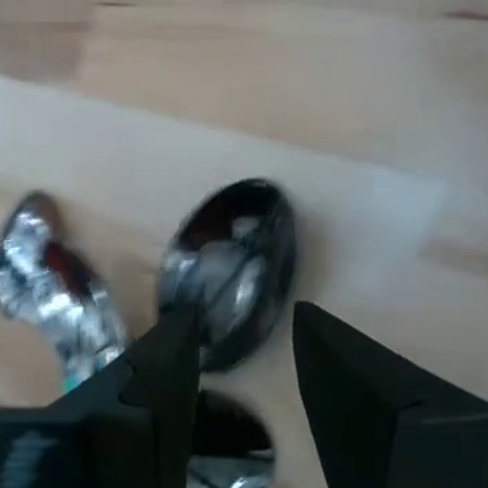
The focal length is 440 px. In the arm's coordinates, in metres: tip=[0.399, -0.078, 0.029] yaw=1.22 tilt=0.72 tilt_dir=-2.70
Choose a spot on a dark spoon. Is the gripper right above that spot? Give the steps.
Dark spoon: pixel (228, 273)
Spot straight below the gripper: (262, 320)
Gap right in the image ≈ -0.009 m
Gap up in the image ≈ 0.013 m
Image right, in the arm's axes = (cos(yaw), sin(yaw)) = (cos(1.22), sin(1.22)) = (0.344, 0.939)
Image up, in the arm's axes = (-sin(yaw), cos(yaw)) = (-0.939, 0.344)
Move = gap right × image right + gap up × image up = -0.009 × (0.344, 0.939) + 0.013 × (-0.939, 0.344) = (-0.015, -0.004) m
Goal = tip + move = (0.399, -0.078) + (-0.015, -0.004) = (0.384, -0.082) m
Distance to move = √((-0.015)² + (-0.004)²) = 0.016 m
Lined up (within 0.02 m)? 0.016 < 0.02, so yes
